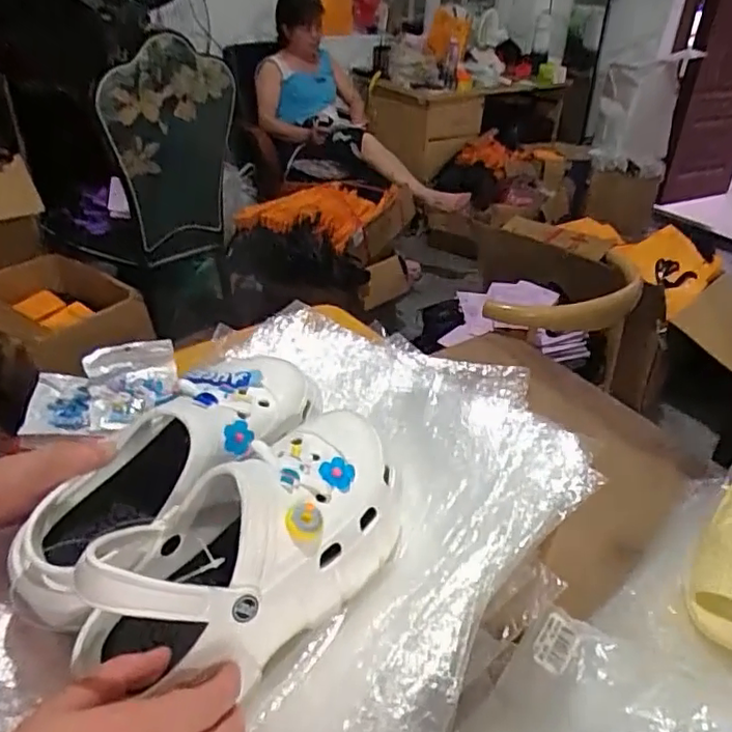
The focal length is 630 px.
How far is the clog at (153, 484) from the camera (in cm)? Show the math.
Endpoints: (20, 605), (286, 360)
Actual size: about 26.8 cm
Apparent size = sqrt((286 - 20)^2 + (605 - 360)^2) = 362 px
Distance from the camera = focal length * actual size / apparent size = 630 * 26.8 / 362 = 46.6 cm
